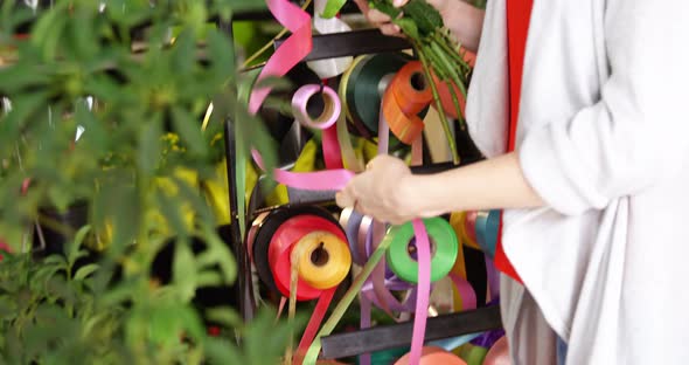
Physically, the orange ribbon spool near (406, 102) is about 0.3 feet in length.
Straight-line distance, the red ribbon spool near (286, 247) to the orange ribbon spool near (406, 102): 0.7 feet.
The real width of the red ribbon spool near (286, 247) is roughly 0.3 feet.
